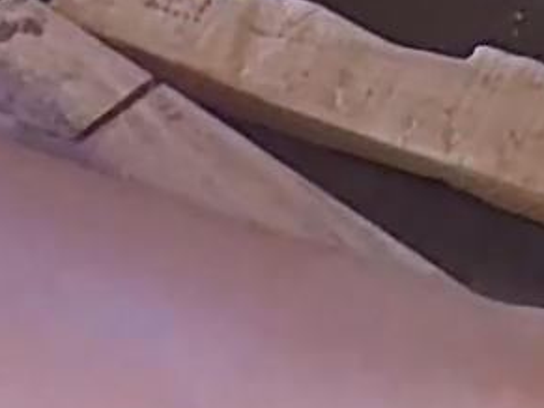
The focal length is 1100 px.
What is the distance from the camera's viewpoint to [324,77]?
319 mm

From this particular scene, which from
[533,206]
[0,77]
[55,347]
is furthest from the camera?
[0,77]

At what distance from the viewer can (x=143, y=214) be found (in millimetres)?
231

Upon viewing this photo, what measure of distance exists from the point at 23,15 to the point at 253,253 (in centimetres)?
15.5

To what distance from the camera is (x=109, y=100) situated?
0.315m

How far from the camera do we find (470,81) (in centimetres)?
30.9

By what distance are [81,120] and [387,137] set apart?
0.275 ft

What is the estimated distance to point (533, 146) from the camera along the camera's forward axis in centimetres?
29.2

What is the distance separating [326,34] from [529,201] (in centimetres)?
7.8

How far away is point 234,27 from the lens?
0.333 m

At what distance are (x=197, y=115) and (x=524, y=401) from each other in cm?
16.3

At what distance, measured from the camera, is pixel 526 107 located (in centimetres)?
29.8

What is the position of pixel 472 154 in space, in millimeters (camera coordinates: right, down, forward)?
(54, -14, 299)

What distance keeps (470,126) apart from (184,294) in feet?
0.405

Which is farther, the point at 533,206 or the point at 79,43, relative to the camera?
the point at 79,43

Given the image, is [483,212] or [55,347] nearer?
[55,347]

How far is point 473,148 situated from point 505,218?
2.1cm

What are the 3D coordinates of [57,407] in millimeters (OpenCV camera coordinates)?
(-38, 36, 200)

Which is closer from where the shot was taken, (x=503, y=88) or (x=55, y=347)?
(x=55, y=347)

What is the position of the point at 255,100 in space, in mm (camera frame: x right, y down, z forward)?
(-4, -29, 322)

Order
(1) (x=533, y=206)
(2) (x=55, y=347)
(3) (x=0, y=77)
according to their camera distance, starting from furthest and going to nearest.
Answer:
(3) (x=0, y=77)
(1) (x=533, y=206)
(2) (x=55, y=347)

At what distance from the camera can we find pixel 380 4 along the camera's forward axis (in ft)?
1.228

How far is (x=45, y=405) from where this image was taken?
0.200m
